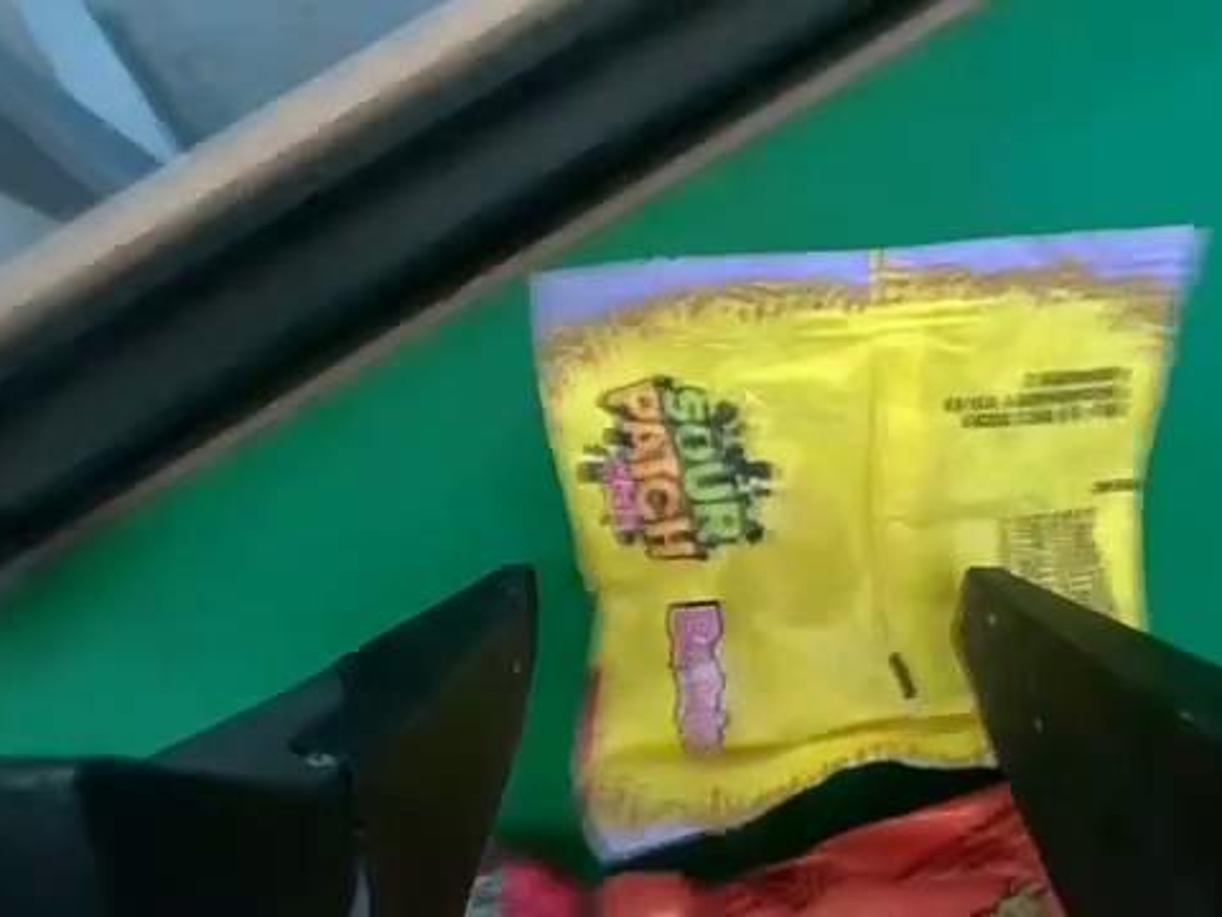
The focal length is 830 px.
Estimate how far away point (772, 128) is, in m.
0.13
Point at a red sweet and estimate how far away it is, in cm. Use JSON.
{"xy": [849, 864], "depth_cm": 11.1}
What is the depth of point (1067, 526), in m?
0.11
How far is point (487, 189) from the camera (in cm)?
11.6
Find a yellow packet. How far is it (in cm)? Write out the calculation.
Pixel: (849, 510)
Edges: (579, 567), (1141, 509)
Apparent size = √((1141 - 579)² + (567 - 509)²) = 565 px
True size ≈ 7.7 cm
Depth = focal length × true size / apparent size = 830 × 7.7 / 565 = 11.3 cm
